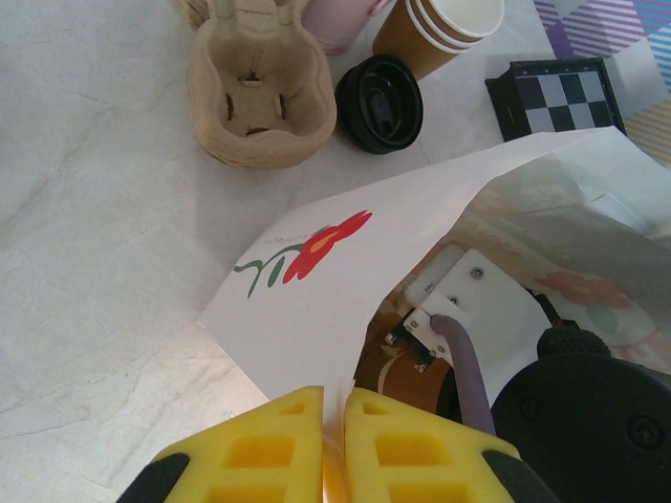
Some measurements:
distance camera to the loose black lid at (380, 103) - 16 inches.
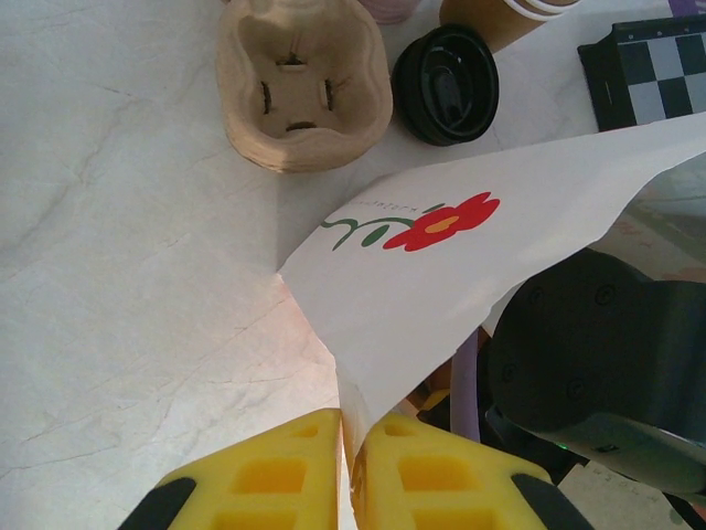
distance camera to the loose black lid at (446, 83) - 14 inches.
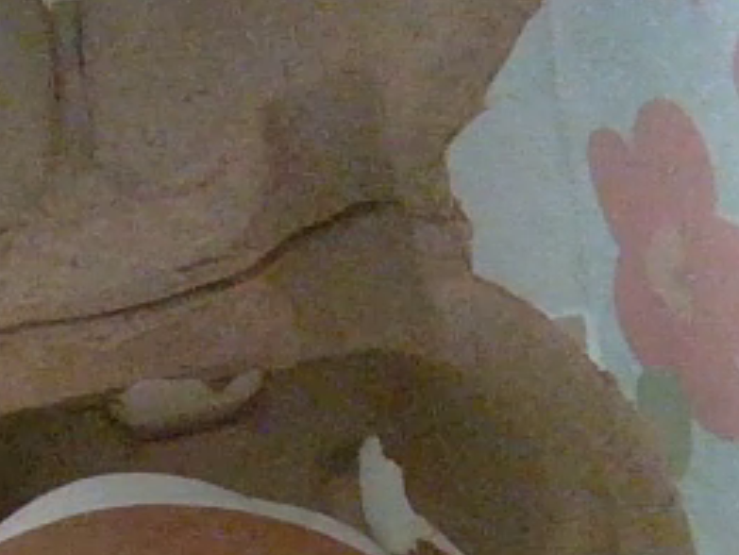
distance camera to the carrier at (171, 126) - 5 inches.
